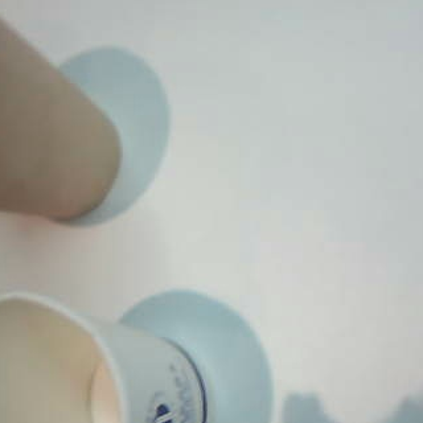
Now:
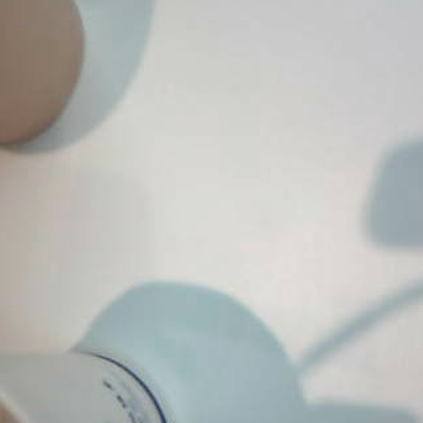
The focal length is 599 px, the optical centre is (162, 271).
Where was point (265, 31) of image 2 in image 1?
[246, 145]
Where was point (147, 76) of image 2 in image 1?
[166, 172]
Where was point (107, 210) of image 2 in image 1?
[135, 265]
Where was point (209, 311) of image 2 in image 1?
[207, 335]
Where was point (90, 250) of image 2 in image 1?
[121, 294]
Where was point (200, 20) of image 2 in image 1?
[203, 137]
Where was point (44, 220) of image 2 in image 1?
[87, 272]
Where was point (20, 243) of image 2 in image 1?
[68, 290]
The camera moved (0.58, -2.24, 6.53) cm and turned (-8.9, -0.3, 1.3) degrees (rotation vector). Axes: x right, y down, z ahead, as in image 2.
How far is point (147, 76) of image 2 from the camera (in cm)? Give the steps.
Match in image 1: (166, 172)
Lens distortion: small
With the camera's turn undone = (166, 172) rotated by (8.9, 0.3, -1.3) degrees = (166, 73)
Shift in x = 166 - 147 = 19 px
Pixels from centre = 166 - 162 = 4 px
Depth = (focal length · move right - pixels from centre · move ahead) / shift = (599 · 0.58 - 4 · 6.53) / 19 = (347.42 - 26.12) / 19 = 321.3 / 19 = 16.9 cm
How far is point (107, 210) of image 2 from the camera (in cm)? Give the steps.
Match in image 1: (135, 265)
Lens distortion: small
With the camera's turn undone = (135, 265) rotated by (8.9, 0.3, -1.3) degrees = (137, 172)
Shift in y = 172 - 210 = -38 px
Pixels from centre = 172 - 271 = -99 px
Depth = (focal length · move down - pixels from centre · move ahead) / shift = (599 · (-2.24) - (-99) · 6.53) / (-38) = (-1341.76 - (-646.47)) / (-38) = -695.29 / (-38) = 18.3 cm
